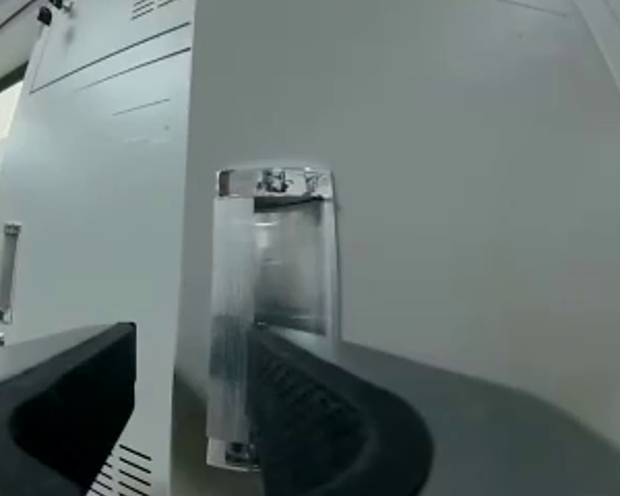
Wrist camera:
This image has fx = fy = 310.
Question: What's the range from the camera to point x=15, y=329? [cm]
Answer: Looks like 22 centimetres.

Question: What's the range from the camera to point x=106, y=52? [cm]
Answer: Looks like 23 centimetres.

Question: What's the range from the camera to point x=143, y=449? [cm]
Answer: Looks like 19 centimetres.

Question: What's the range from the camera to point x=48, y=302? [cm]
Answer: Looks like 21 centimetres.

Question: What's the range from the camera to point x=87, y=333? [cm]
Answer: Looks like 8 centimetres.

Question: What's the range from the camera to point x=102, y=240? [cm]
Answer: Looks like 21 centimetres.

